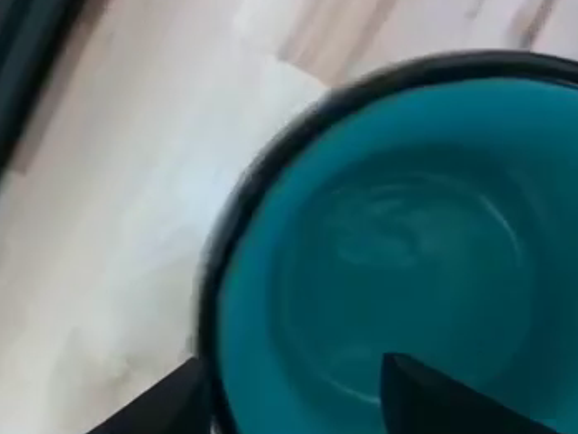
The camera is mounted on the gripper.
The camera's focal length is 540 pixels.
Straight-line range from the fingertips to the teal mug: 107 mm.
